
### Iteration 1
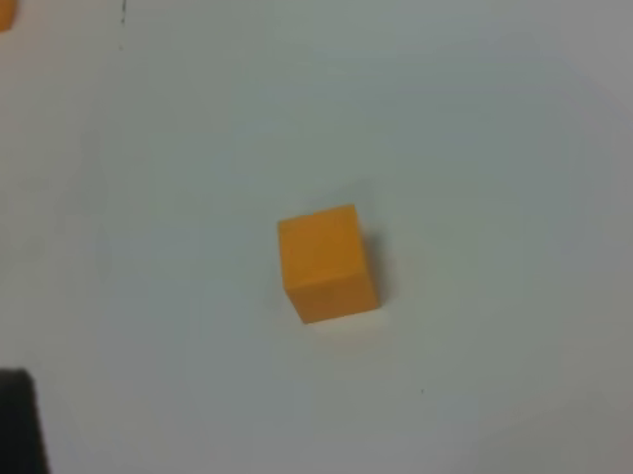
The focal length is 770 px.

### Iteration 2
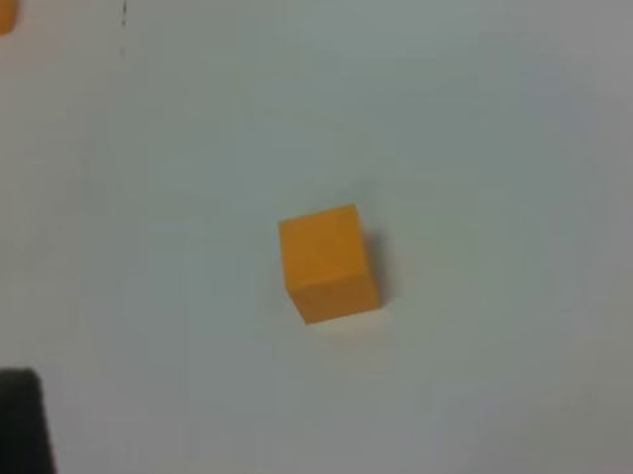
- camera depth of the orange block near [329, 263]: 323 millimetres

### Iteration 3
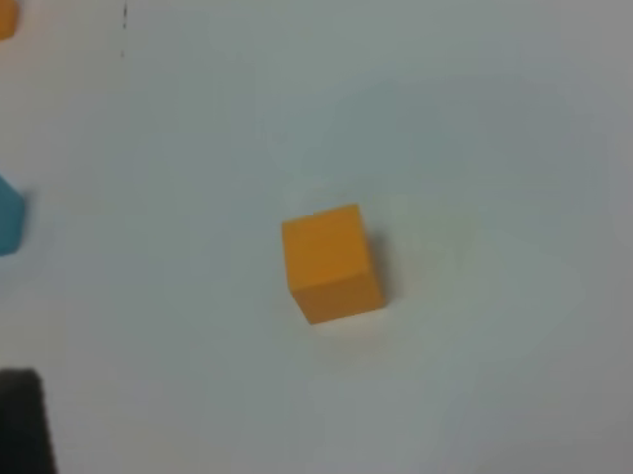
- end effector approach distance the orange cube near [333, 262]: 190 millimetres

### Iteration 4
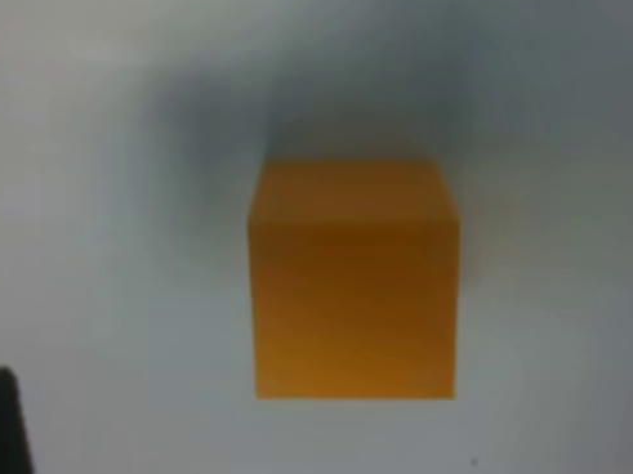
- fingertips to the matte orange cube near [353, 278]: 32 millimetres

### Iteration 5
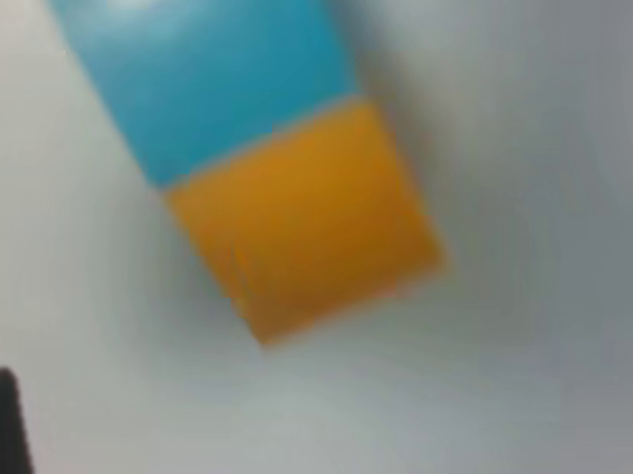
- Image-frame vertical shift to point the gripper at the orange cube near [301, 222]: up
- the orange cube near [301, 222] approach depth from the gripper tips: 30 millimetres
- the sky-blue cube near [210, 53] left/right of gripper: left
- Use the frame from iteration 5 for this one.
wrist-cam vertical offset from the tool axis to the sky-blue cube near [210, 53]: 47 millimetres up
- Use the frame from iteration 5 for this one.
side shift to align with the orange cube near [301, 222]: 6 millimetres left
